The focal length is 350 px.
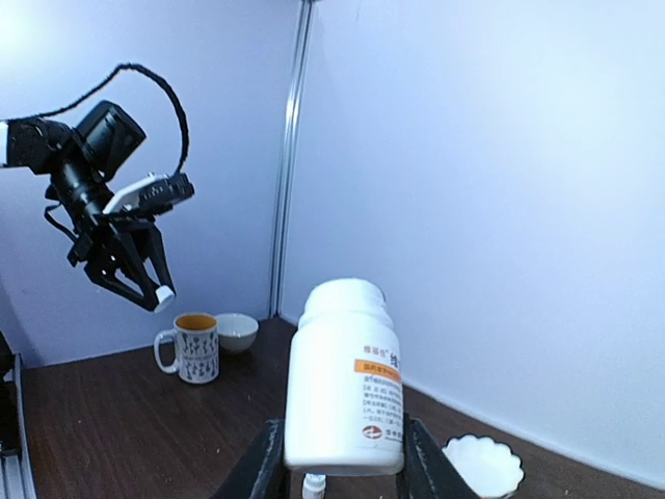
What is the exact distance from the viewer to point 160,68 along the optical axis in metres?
0.643

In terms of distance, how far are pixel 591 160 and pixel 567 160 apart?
0.146 ft

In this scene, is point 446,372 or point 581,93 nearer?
point 581,93

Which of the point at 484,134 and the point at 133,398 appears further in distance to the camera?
the point at 484,134

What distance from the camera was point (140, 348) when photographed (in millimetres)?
688

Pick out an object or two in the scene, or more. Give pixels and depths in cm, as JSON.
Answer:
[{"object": "white bottle", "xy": [346, 385], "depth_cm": 8.1}]

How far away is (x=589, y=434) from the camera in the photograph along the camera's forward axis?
47.2 cm

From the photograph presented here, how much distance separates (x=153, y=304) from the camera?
1.023ft

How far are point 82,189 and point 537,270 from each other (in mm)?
688

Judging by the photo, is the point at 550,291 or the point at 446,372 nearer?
the point at 550,291

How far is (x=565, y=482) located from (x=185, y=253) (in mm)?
923

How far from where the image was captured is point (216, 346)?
63.2 cm

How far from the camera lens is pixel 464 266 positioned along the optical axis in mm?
655

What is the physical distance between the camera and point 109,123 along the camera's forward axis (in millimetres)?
310

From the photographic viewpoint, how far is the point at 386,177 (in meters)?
0.769

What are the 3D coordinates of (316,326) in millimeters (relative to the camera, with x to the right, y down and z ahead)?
(-6, 22, 96)

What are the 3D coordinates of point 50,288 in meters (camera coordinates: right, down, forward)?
(-0.610, 0.088, 0.573)

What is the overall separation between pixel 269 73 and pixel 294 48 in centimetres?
12.3
